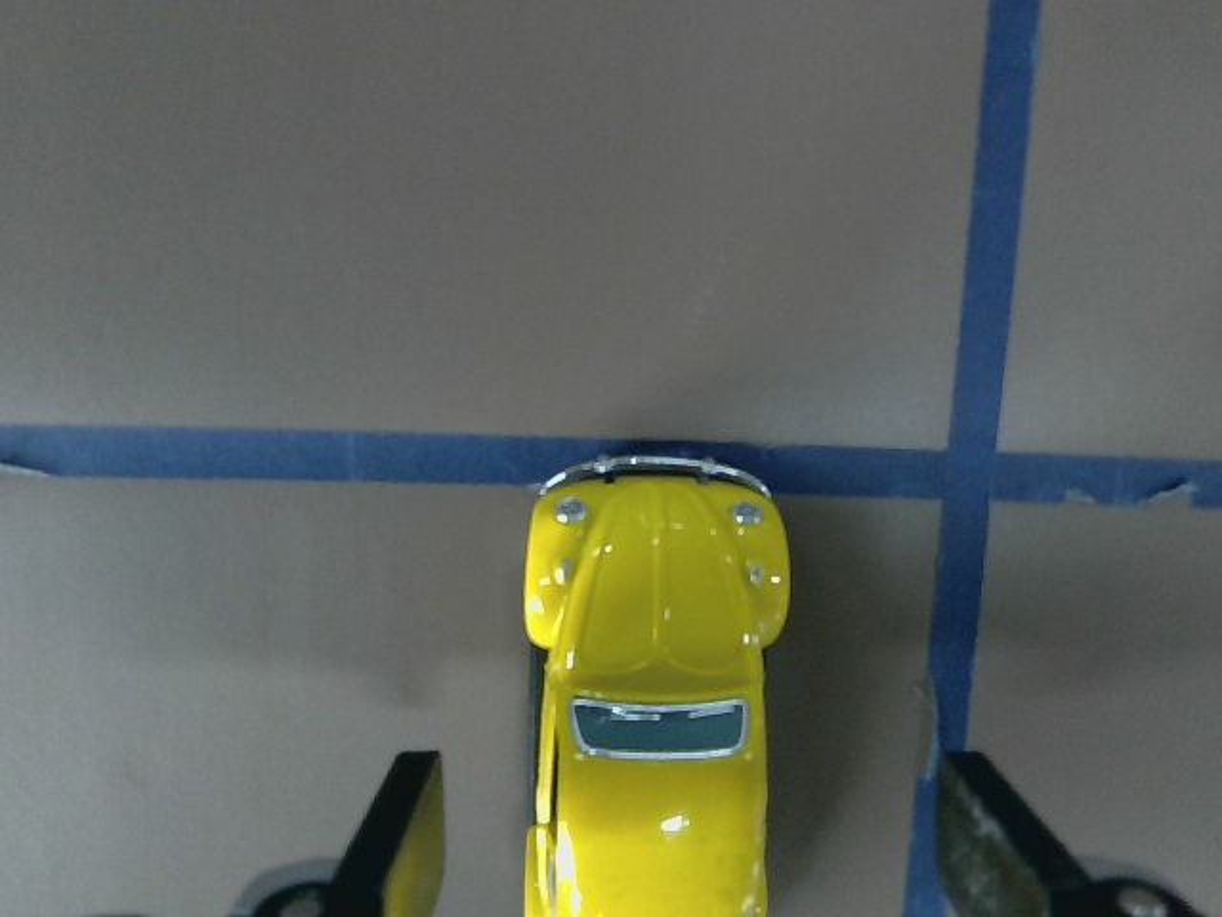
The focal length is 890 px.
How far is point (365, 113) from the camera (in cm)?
16.2
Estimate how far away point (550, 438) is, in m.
0.174
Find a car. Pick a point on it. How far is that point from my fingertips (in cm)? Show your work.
Where the fingertips would meet: at (684, 779), depth ≈ 16.0 cm
Car: at (652, 690), depth ≈ 14.9 cm
Forward = object depth − fingertip depth = 14.9 − 16.0 = -1.1 cm
Right of the fingertips ≈ -0.6 cm
Down from the fingertips ≈ -1.9 cm
Distance = √(forward² + right² + down²) = √((-1.1)² + (-0.6)² + (-1.9)²) = 2.3 cm
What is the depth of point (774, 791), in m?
0.187
